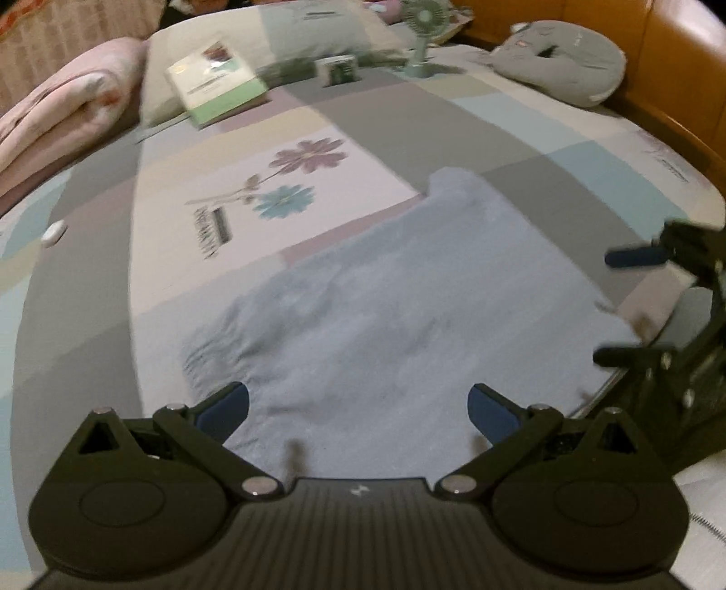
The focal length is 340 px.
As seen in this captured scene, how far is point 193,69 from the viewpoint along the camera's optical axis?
0.56m

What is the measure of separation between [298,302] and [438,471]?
0.523 ft

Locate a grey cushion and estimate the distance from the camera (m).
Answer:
(563,68), 0.528 m

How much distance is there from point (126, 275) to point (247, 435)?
0.26 m

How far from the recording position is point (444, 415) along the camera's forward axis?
211 millimetres

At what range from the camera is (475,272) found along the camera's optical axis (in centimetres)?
27.7

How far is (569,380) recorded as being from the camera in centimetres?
22.5

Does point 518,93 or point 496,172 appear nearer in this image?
point 496,172

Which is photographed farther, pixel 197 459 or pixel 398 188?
pixel 398 188

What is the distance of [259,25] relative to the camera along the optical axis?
577mm

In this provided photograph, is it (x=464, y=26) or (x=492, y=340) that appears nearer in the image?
(x=492, y=340)

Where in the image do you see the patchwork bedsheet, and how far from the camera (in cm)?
[499,136], 45.8 cm

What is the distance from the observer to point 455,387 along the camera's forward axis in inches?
8.69

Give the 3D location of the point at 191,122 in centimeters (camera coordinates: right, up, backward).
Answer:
(-36.6, 40.3, -59.2)

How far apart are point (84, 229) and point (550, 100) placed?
96.1 centimetres

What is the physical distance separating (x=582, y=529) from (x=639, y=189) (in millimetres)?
584

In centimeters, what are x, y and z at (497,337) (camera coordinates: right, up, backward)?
(10.4, -2.3, -23.9)

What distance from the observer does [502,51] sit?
0.65 metres

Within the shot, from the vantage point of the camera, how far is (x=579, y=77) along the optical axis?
0.51 meters

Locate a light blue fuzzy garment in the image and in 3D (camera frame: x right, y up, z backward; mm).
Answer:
(409,309), at (38, -2, -256)
